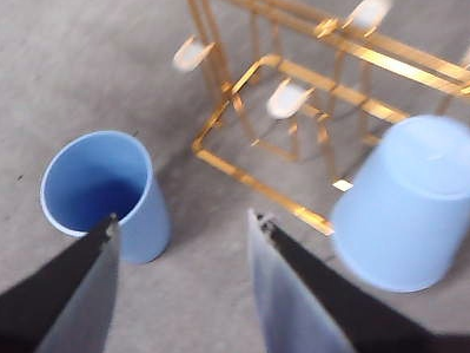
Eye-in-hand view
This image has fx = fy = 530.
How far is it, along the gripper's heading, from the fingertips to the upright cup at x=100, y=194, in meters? 0.277
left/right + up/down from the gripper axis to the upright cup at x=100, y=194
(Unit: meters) 0.076 to the left and 0.141 down
